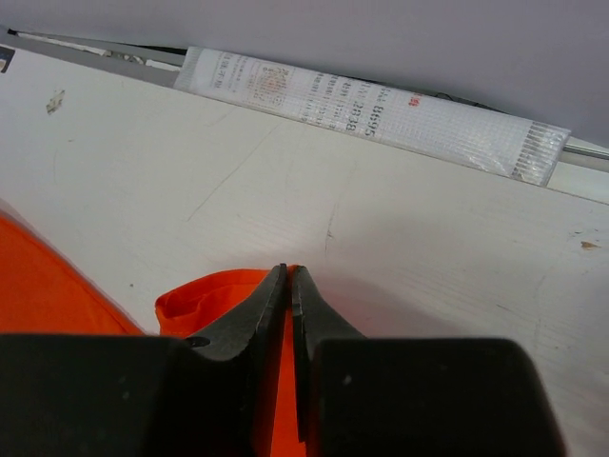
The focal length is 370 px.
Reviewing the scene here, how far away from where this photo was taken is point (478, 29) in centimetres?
17.2

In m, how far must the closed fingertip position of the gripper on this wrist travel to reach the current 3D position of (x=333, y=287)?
0.082

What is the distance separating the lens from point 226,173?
0.932 feet

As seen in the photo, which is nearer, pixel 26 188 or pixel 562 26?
pixel 562 26

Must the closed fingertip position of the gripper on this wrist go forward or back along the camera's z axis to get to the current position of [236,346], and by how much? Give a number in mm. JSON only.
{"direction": "back", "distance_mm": 76}

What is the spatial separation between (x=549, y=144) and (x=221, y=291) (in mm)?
211

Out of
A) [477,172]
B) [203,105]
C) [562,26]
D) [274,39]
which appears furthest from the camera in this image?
[203,105]

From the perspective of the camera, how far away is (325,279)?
23.0 cm

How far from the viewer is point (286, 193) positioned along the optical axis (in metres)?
0.257

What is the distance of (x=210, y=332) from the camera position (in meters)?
0.082

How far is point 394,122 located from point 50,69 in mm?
431

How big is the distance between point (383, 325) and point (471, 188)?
0.090 meters

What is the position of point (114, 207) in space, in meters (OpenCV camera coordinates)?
(-0.171, -0.024, 0.332)

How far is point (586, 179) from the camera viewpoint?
0.191 meters

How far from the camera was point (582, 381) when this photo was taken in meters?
0.165

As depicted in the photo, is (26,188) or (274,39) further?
(26,188)

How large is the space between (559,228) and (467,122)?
0.082m

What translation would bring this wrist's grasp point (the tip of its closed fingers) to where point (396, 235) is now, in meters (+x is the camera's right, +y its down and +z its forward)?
(0.060, -0.016, 0.068)

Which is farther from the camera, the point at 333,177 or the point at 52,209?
the point at 52,209

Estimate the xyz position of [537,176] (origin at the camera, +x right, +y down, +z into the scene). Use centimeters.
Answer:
(12.6, -3.1, 20.0)

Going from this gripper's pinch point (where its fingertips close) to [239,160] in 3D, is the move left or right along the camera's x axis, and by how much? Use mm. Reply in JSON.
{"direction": "left", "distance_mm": 43}

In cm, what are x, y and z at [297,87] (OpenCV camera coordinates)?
(-0.6, -11.4, 28.7)

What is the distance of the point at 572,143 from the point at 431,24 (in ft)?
0.336

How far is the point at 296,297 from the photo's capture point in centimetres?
11.0

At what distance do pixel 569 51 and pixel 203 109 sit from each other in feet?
0.829

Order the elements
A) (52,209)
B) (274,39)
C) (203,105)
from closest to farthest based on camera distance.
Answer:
(274,39) → (203,105) → (52,209)

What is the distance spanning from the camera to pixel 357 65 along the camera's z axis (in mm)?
253
